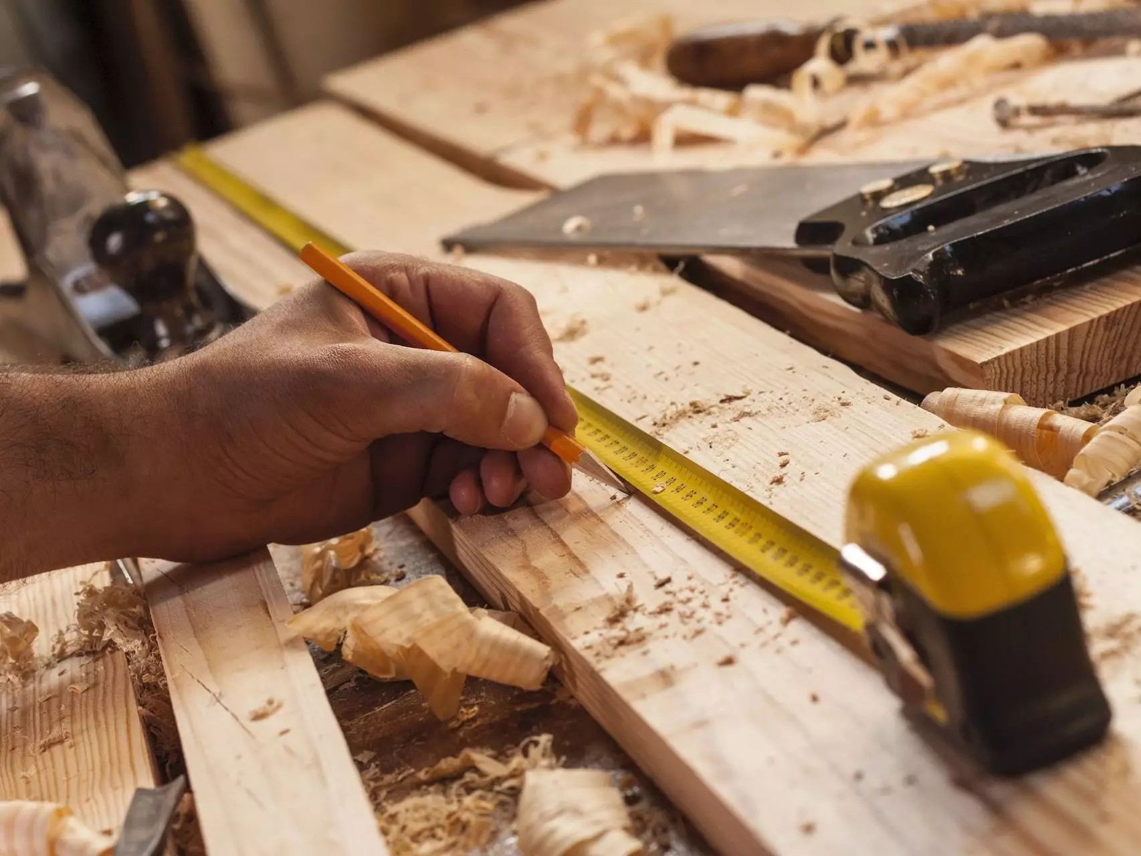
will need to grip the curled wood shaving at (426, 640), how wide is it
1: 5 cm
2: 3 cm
1: 5 cm
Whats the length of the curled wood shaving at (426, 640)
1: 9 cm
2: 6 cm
1: 9 cm
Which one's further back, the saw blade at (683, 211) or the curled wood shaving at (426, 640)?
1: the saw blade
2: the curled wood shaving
1: the saw blade
